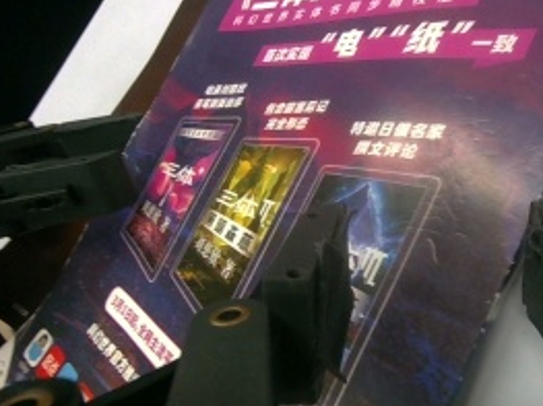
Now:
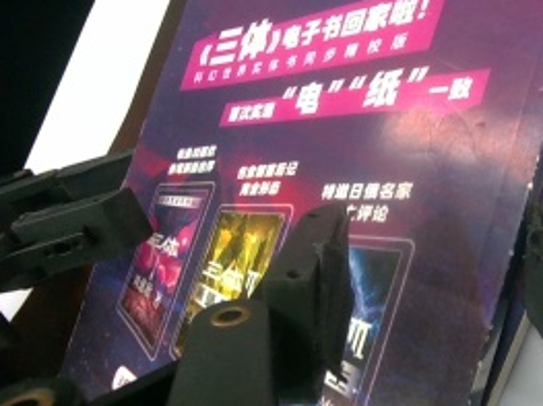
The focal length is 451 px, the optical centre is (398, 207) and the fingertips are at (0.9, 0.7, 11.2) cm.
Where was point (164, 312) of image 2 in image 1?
[170, 236]
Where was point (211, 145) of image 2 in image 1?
[242, 83]
